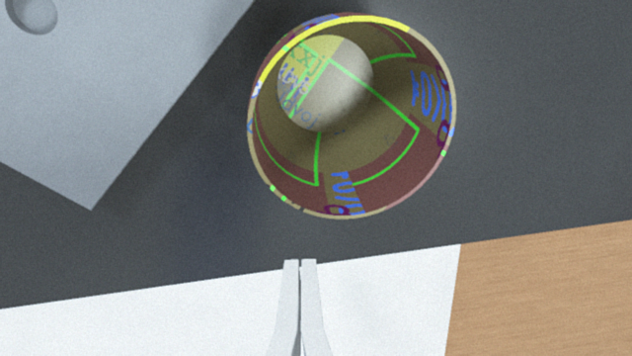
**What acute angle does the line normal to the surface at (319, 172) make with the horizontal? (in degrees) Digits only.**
12

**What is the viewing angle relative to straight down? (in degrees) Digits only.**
29

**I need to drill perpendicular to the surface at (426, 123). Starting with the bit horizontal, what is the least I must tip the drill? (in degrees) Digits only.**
6

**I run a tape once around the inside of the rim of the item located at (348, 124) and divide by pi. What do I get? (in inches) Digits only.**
2.5

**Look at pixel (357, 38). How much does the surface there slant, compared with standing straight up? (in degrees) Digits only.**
23

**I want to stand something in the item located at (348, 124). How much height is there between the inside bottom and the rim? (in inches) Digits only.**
2.0

